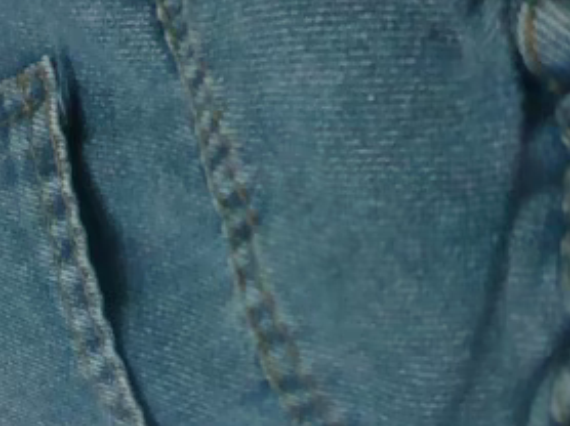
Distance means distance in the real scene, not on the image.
Between the spot at [167, 406] and the spot at [60, 150], the distance is 4.6 cm.
The camera is separated from the spot at [126, 369] by 20.1 cm.
For the spot at [314, 283] versus the spot at [60, 150], the deeper object is the spot at [60, 150].
Between the spot at [359, 424] and the spot at [382, 244], the distance is 2.7 cm.
From the viewpoint of this photo, the spot at [68, 238] is 20.7 cm away.
Seen from the camera, the spot at [382, 244] lies at a depth of 15.7 cm.
Along the camera's viewing axis, the spot at [167, 406] is 19.5 cm out.
